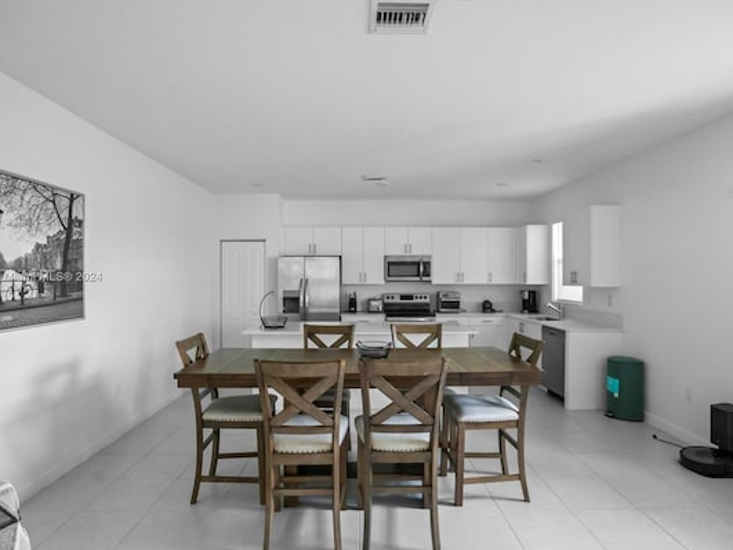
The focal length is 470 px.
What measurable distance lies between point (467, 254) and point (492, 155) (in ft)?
9.13

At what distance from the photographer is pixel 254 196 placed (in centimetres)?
706

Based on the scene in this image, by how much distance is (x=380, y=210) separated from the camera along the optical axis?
774 cm

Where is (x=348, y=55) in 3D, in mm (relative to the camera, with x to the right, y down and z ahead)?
(-101, -1230, 2627)

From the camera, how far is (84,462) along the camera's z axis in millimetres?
3663

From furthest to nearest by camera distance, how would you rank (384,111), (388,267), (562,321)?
1. (388,267)
2. (562,321)
3. (384,111)

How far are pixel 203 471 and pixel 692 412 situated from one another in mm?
4097

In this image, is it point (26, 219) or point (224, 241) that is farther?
point (224, 241)

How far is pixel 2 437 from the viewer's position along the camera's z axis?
2.82 m

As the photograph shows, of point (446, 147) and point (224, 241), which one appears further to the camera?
point (224, 241)

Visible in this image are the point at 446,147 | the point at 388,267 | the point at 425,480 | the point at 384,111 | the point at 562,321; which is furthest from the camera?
the point at 388,267

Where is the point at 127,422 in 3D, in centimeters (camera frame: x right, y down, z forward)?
(-227, 140, 443)

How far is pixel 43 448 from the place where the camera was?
126 inches

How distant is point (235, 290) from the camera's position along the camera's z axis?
22.9ft

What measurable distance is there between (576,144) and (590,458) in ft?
9.15

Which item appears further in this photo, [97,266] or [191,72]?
[97,266]

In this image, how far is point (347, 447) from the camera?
3066 millimetres

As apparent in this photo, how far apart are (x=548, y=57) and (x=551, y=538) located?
2689mm

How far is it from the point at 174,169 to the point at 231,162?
0.81 meters

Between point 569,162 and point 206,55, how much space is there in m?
4.00

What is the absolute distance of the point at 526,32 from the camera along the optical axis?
2383mm

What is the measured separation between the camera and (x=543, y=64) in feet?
8.99

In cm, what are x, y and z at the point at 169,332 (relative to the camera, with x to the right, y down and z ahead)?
(-228, 66, 539)
